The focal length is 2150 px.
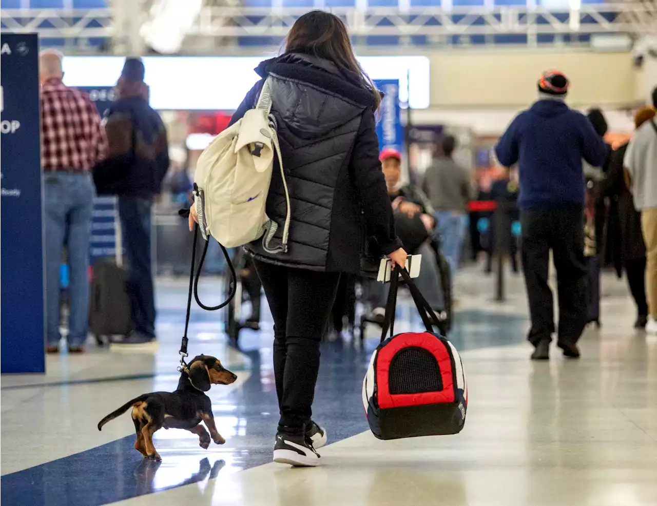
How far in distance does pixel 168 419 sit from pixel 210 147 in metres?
0.98

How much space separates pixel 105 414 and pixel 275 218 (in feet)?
9.10

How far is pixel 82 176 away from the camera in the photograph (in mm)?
13305

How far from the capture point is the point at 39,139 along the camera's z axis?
443 inches

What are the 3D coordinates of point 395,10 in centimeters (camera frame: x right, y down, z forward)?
(112, -405, 3594)

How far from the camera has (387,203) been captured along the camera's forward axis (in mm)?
6863

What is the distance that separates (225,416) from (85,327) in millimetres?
4731

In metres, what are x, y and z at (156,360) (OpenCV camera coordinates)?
(-1.02, 0.64, 12.77)

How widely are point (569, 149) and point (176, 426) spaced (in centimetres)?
529

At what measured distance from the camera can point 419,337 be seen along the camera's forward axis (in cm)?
679

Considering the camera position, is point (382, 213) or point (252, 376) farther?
point (252, 376)

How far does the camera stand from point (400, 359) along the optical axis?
6742 mm

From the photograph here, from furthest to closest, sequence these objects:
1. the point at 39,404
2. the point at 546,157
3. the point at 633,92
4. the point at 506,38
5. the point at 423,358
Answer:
1. the point at 506,38
2. the point at 633,92
3. the point at 546,157
4. the point at 39,404
5. the point at 423,358

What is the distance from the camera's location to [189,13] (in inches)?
1241

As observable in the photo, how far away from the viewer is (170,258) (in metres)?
30.8

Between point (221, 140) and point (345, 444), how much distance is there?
5.43 feet

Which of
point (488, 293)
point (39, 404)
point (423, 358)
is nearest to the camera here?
point (423, 358)

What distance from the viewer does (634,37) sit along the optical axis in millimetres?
36031

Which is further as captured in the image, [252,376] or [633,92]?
[633,92]

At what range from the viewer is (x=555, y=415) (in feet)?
29.8

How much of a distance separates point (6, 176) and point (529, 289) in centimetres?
312

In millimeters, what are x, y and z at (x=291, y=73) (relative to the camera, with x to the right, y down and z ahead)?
(-116, -568, 6789)
